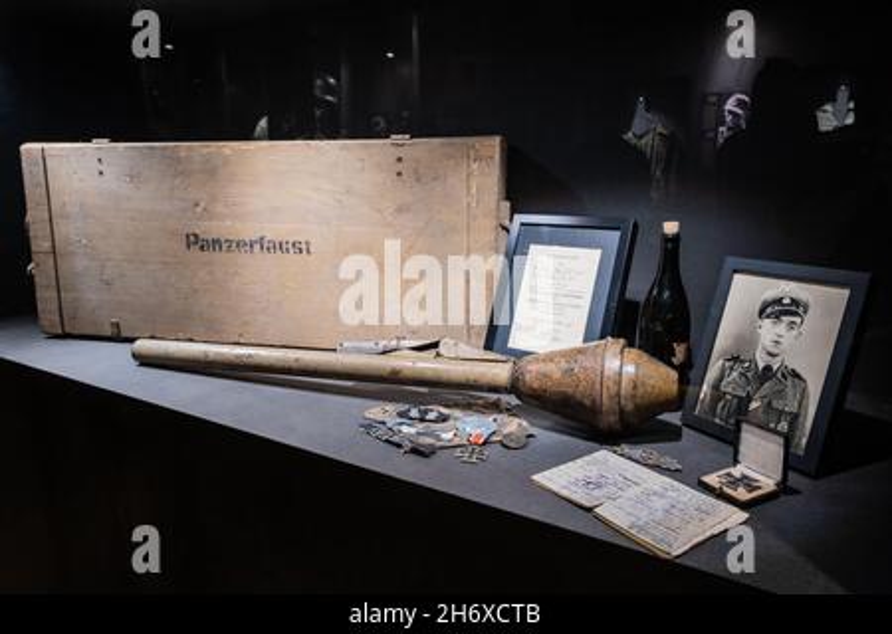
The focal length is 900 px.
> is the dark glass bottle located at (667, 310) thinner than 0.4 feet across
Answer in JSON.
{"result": true}
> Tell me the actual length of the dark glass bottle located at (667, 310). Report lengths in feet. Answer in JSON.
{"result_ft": 1}
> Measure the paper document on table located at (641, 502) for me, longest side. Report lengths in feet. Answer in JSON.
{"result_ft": 1}
